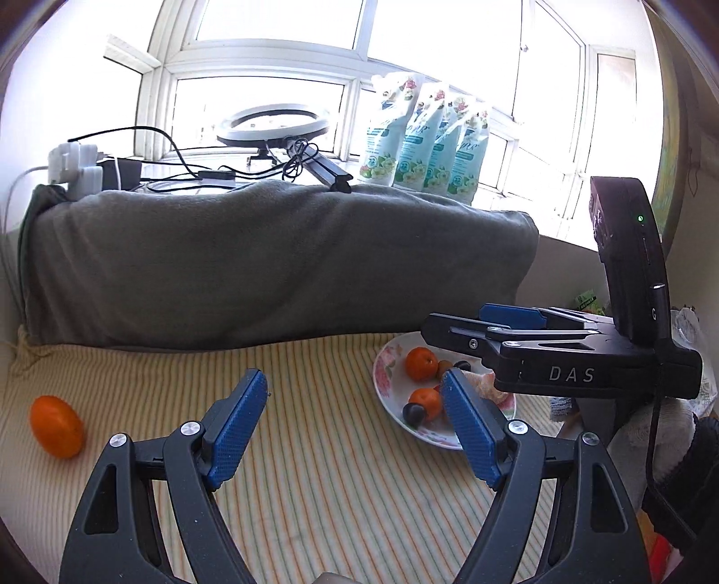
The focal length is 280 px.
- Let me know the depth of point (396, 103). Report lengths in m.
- Approximately 0.384 meters
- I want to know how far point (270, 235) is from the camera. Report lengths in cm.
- Approximately 25.1 centimeters
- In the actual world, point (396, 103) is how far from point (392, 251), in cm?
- Approximately 28.8 centimeters
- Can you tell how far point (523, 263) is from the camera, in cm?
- Approximately 40.0 centimeters
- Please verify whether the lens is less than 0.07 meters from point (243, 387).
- No
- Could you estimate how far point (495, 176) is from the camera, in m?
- Approximately 1.207 meters
